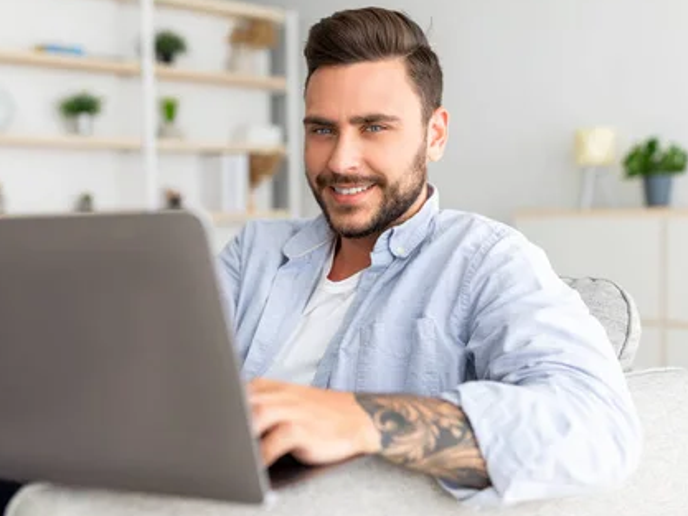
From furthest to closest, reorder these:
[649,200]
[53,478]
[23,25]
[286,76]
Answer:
[286,76] > [23,25] > [649,200] > [53,478]

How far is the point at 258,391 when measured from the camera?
102 cm

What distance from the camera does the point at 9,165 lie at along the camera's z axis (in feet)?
18.4

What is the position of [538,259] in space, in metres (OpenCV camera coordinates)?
(0.26, 0.00, 1.41)

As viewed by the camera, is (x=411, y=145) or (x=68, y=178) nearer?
(x=411, y=145)

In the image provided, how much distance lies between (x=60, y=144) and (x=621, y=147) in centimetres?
294

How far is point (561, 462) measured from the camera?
1.11 meters

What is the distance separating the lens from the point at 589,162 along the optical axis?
16.1ft

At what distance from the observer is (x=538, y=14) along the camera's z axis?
5425 mm

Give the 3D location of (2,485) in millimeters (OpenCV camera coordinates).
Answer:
(-483, 322, 1446)

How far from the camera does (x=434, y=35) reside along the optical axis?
591 cm

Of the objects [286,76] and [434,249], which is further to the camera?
[286,76]

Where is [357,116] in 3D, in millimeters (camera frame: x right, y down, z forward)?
(20, -219, 1595)

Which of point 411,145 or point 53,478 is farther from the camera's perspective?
point 411,145

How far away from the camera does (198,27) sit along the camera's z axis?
6407 mm

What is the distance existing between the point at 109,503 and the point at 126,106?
5242 millimetres

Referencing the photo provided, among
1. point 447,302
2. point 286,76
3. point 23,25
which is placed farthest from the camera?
point 286,76

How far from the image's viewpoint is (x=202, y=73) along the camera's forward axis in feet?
20.0

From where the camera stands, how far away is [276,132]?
6537 millimetres

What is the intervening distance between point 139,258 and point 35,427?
251 mm

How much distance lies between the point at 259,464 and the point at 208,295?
16 centimetres

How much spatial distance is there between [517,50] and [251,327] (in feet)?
13.5

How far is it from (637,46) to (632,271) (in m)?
1.20
